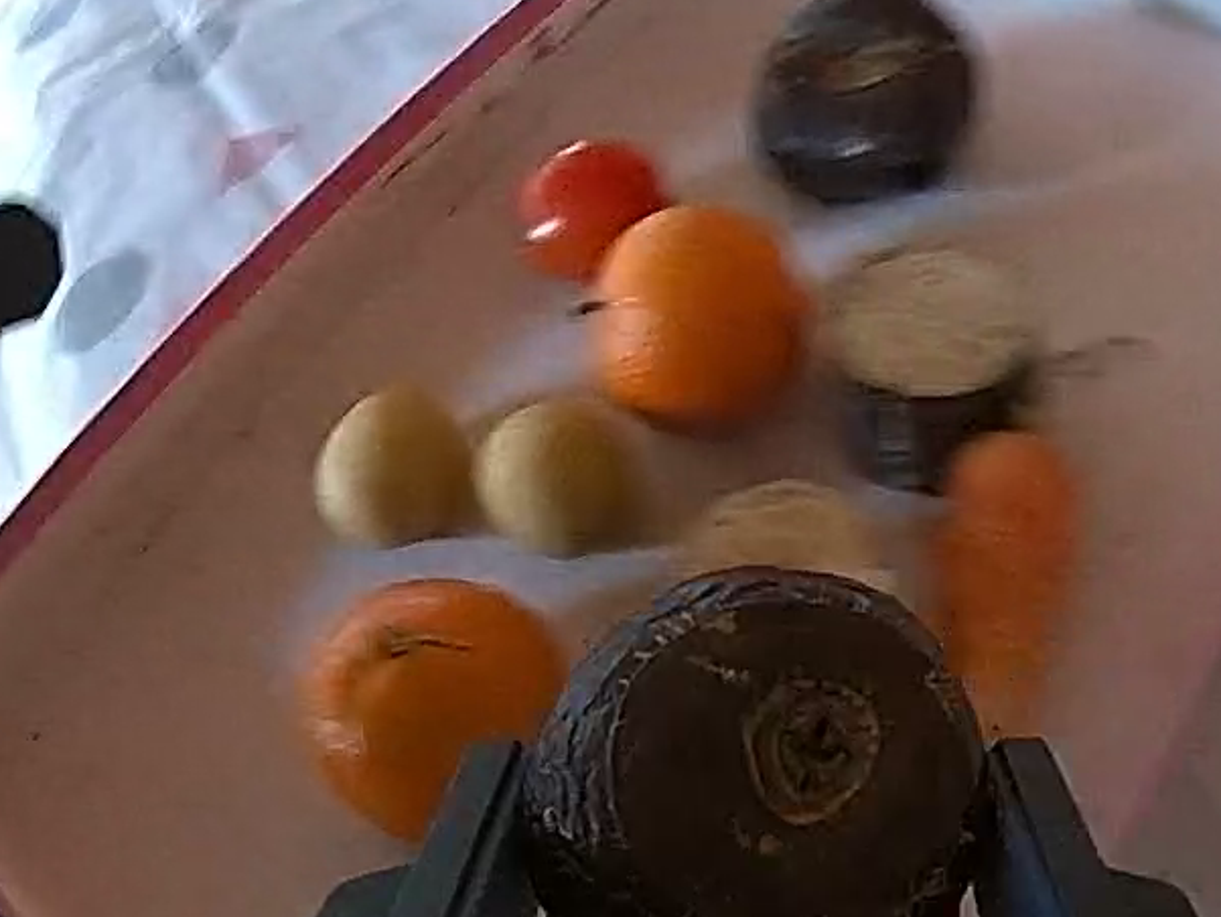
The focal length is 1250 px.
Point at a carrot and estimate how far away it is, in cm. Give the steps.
Location: (1011, 489)
Edge pixels: (940, 584), (1071, 584)
Apparent span = 1071 − 940 = 131 px
Physical span ≈ 2.0 cm
Depth = focal length × physical span / apparent span = 1250 × 2.0 / 131 = 19.1 cm
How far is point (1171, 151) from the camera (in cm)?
24.8
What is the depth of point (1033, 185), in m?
0.25
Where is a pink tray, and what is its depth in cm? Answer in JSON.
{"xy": [1203, 96], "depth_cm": 25.6}
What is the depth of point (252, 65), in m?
0.33
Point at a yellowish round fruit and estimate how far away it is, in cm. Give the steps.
Location: (392, 461)
Edge pixels: (392, 386), (392, 544)
Apparent span = 544 − 386 = 158 px
Physical span ≈ 2.8 cm
Depth = focal length × physical span / apparent span = 1250 × 2.8 / 158 = 22.2 cm
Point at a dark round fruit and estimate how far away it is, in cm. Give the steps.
Location: (753, 782)
Edge pixels: (525, 762), (974, 831)
Apparent span = √((974 − 525)² + (831 − 762)²) = 454 px
Physical span ≈ 4.1 cm
Depth = focal length × physical span / apparent span = 1250 × 4.1 / 454 = 11.3 cm
